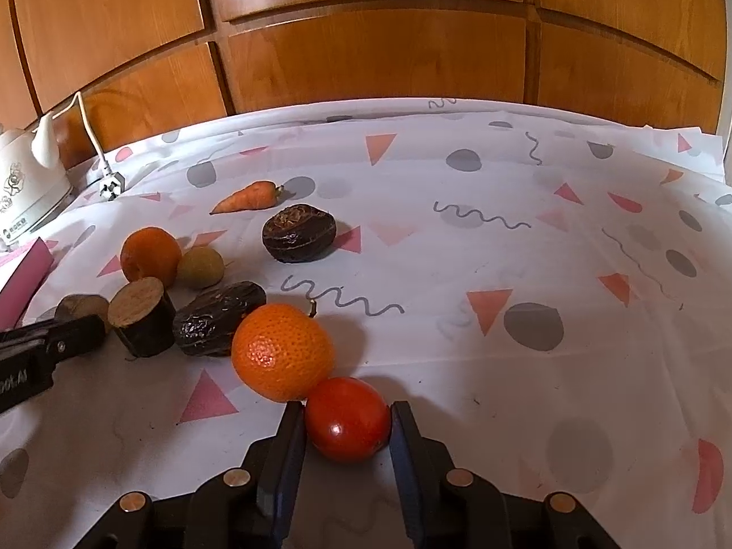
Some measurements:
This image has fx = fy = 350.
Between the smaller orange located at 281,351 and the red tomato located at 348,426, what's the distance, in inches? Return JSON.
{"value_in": 1.3}
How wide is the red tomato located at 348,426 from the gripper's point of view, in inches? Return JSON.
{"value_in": 1.1}
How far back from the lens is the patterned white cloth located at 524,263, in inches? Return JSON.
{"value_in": 7.0}
